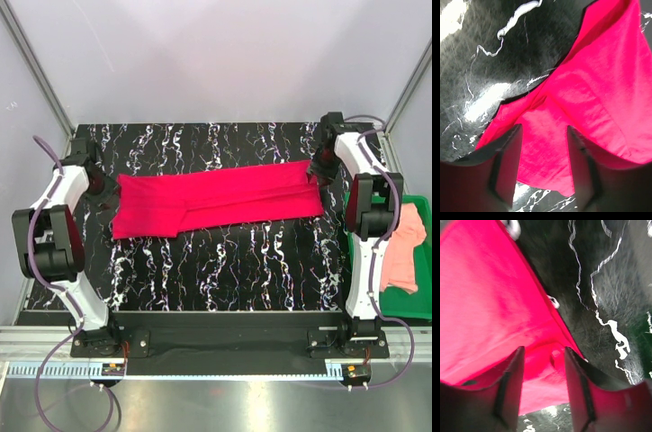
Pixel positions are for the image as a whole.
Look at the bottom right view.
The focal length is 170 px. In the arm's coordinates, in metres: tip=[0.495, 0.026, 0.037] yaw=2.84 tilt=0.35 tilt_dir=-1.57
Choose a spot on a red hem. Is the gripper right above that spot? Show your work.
Red hem: pixel (536, 281)
Going straight down, the gripper lands at: (547, 332)
Offset right in the image ≈ -0.010 m
Offset up in the image ≈ 0.051 m
Image right, in the arm's axes = (cos(yaw), sin(yaw)) = (cos(2.84), sin(2.84)) = (-0.955, 0.297)
Image up, in the arm's axes = (-sin(yaw), cos(yaw)) = (-0.297, -0.955)
Move = offset right · image right + offset up · image up = -0.010 · (-0.955, 0.297) + 0.051 · (-0.297, -0.955) = (-0.006, -0.052) m
Target = tip + move = (0.495, 0.026) + (-0.006, -0.052) = (0.489, -0.026) m
Length of the move = √((-0.006)² + (-0.052)²) = 0.052 m
Lined up (within 0.02 m)? 0.052 ≥ 0.02, so no
